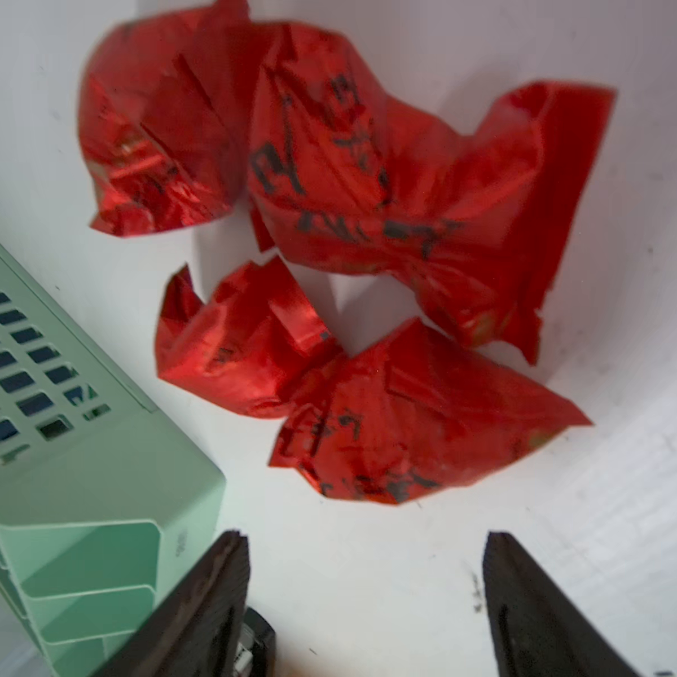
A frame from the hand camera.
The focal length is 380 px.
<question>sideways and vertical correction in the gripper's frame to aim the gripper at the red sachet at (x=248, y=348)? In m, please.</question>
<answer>0.034 m left / 0.032 m up</answer>
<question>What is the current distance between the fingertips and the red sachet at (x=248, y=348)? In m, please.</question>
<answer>~0.063 m</answer>
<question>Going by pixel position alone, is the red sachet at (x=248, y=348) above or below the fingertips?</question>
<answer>above</answer>
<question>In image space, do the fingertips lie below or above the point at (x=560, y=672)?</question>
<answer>above</answer>
